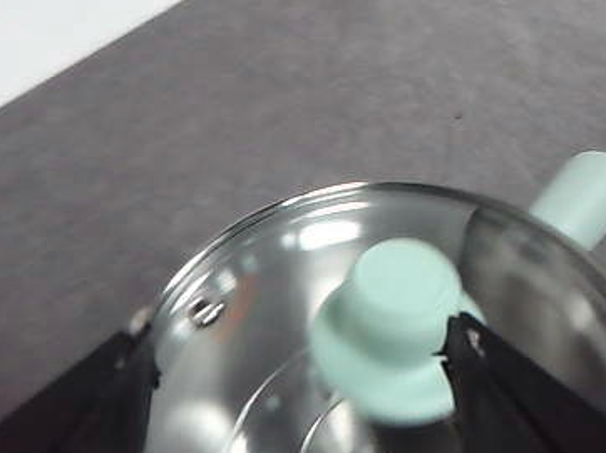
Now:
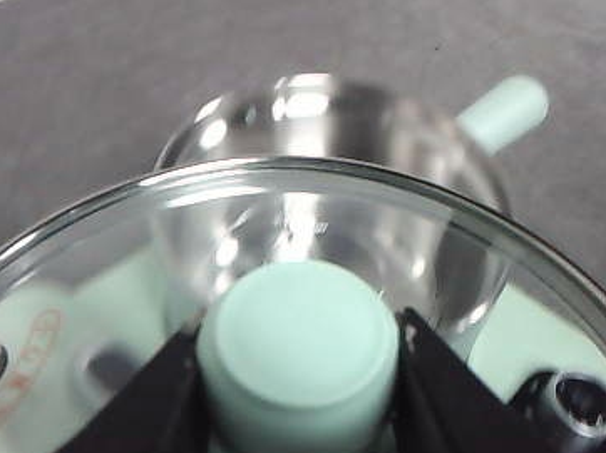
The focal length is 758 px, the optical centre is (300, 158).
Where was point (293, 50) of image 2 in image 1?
[294, 144]
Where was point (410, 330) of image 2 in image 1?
on the gripper
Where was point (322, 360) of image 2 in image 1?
moved
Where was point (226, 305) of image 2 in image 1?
moved
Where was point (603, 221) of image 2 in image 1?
out of view
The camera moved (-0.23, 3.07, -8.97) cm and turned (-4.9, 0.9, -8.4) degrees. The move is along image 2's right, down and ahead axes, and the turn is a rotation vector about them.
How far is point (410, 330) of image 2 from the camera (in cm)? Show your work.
In image 1: it moves with the camera, so can't triangulate
Depth by eye ≈ 11.0 cm
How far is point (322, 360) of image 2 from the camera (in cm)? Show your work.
In image 1: it moved, so can't triangulate
Depth by eye ≈ 10.5 cm
